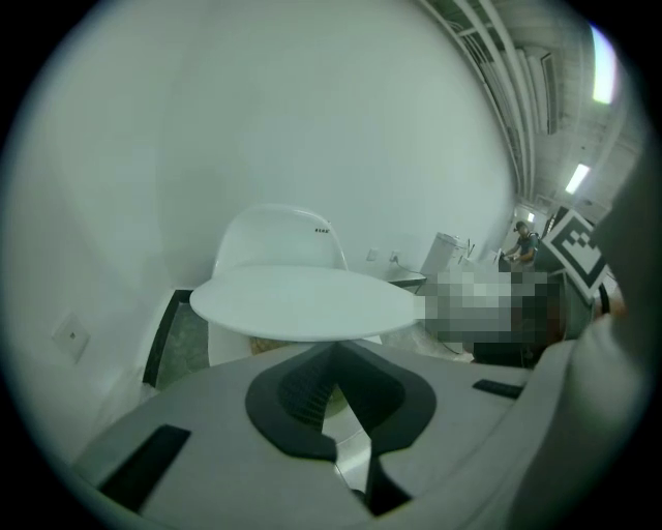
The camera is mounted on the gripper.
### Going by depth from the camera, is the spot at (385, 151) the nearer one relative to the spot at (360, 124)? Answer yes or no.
no

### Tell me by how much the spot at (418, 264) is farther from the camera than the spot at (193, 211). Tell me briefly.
Roughly 78 cm farther from the camera.

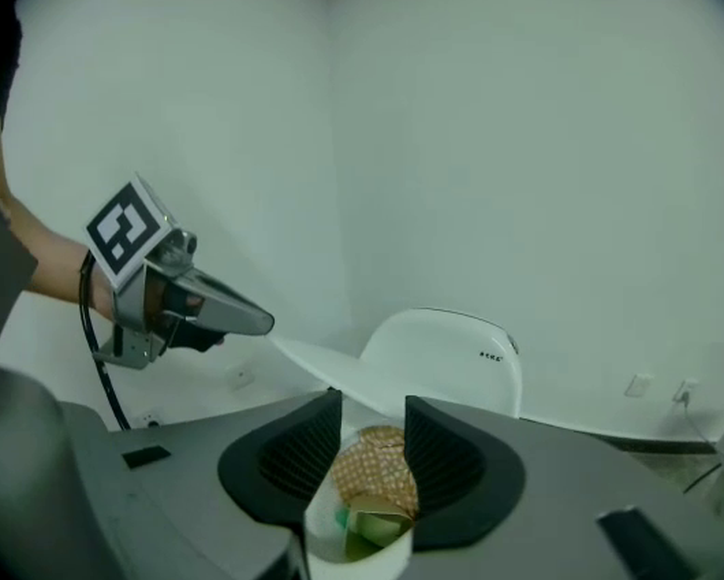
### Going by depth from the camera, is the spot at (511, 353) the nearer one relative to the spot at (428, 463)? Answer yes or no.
no

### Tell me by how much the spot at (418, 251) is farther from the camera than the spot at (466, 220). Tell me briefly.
Roughly 13 cm farther from the camera.

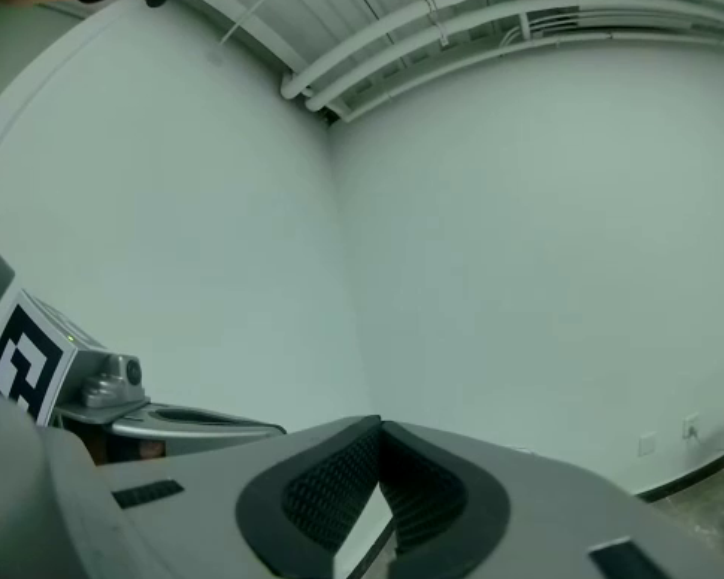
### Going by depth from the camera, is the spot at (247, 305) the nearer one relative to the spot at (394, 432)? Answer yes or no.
no

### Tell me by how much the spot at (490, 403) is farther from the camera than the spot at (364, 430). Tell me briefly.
Roughly 63 cm farther from the camera.

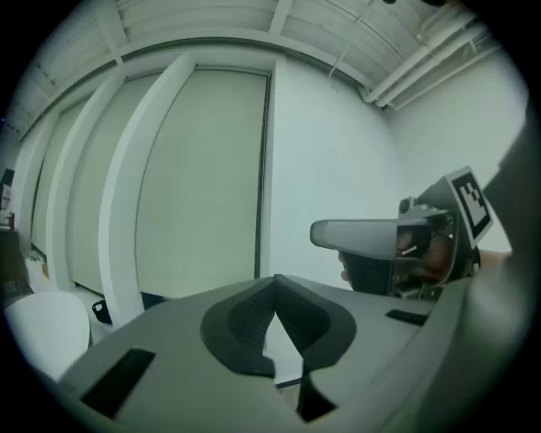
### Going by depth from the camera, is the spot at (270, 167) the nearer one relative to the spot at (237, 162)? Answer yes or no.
yes

